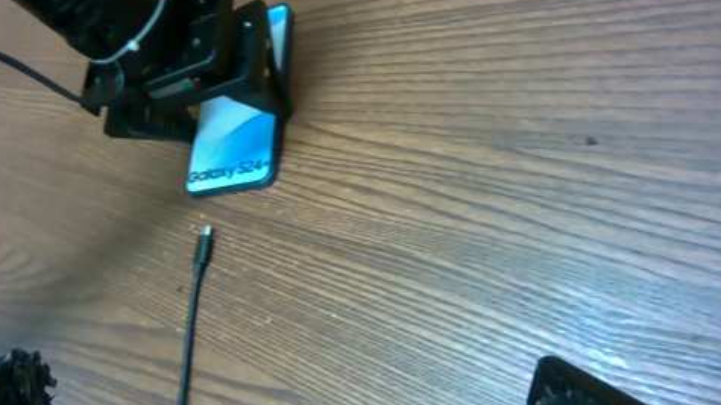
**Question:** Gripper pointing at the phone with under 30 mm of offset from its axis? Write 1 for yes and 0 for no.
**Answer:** 0

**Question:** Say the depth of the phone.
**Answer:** 350 mm

